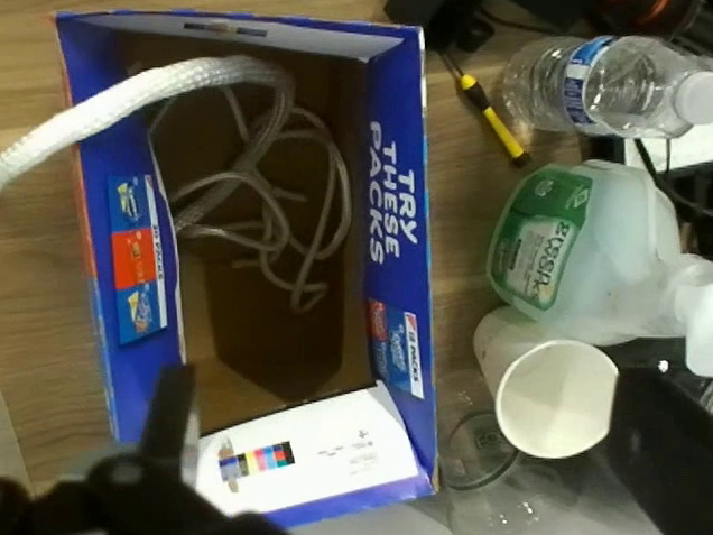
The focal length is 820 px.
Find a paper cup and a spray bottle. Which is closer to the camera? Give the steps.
Paper cup: at (551, 377), depth ≈ 58.2 cm
Spray bottle: at (595, 273), depth ≈ 51.9 cm
Comparison: 51.9 < 58.2
Closer to the camera: spray bottle
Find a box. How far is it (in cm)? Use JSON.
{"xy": [222, 323], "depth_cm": 63.1}
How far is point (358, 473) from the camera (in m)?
0.442
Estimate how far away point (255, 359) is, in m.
0.639
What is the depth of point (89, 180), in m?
0.378
